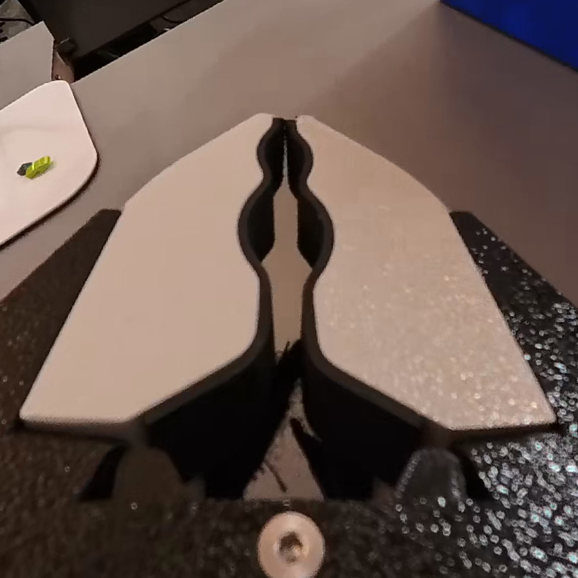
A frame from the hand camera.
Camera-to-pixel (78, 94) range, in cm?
Somewhere near 38.9 cm.
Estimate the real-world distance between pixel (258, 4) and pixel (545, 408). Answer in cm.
roughly 36.8 cm
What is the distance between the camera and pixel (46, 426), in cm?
6.8 cm or so.
